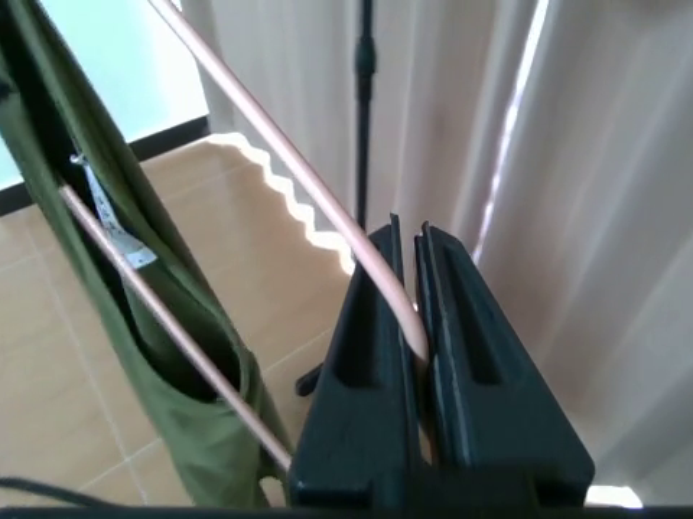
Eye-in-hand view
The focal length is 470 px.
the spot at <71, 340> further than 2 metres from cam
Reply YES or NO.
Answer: NO
